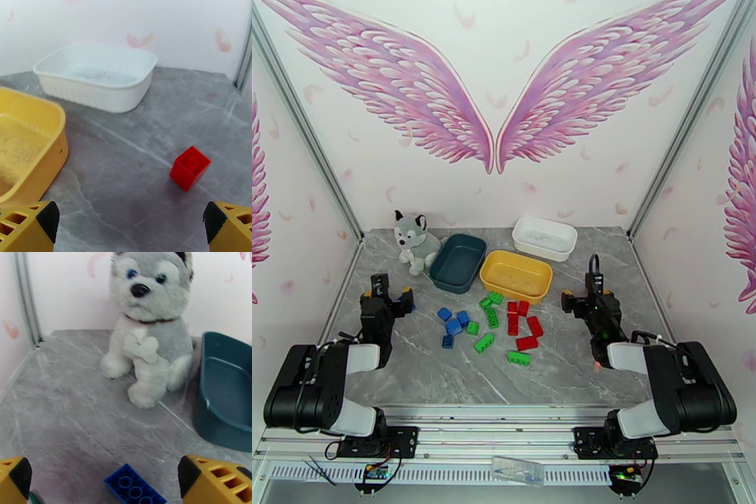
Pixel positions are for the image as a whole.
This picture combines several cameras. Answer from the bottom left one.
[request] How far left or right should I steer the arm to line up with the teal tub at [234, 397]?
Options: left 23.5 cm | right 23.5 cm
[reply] right 23.5 cm
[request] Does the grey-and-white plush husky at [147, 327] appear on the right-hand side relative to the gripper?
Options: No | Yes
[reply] Yes
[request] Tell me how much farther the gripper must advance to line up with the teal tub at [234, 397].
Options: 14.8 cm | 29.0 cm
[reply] 14.8 cm
